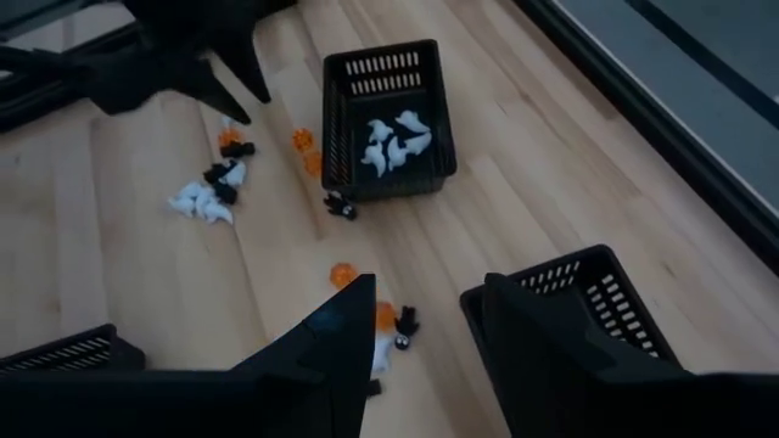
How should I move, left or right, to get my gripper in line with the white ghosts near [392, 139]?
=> Left.
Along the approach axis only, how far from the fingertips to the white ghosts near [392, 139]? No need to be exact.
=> 30 cm.
